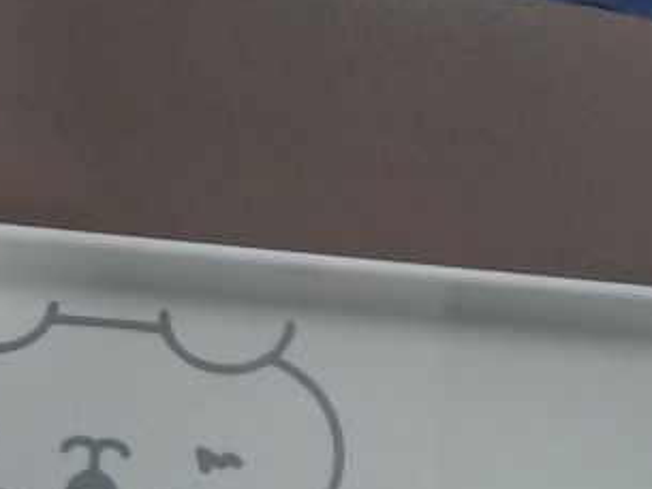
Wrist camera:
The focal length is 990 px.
The distance between the lens and the spot at (473, 261) is 211 mm.
The spot at (63, 33) appears at a camera distance of 212 mm.
The spot at (334, 317) sits 207 mm from the camera.
distance from the spot at (334, 317) to the spot at (364, 302) is roughly 7 mm
The distance between the camera and the spot at (364, 302) comes out to 207 mm.
